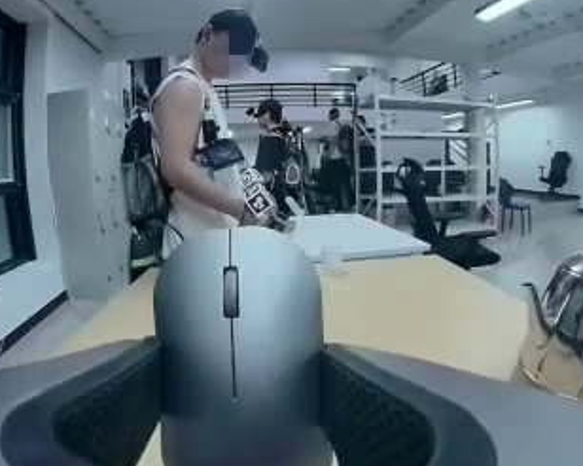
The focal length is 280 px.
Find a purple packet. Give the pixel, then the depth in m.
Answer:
I don't see any purple packet in this image.
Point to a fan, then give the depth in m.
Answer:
No fan in view, so I can't say.
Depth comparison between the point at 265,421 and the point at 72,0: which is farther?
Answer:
the point at 72,0
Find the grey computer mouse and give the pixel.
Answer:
243,372
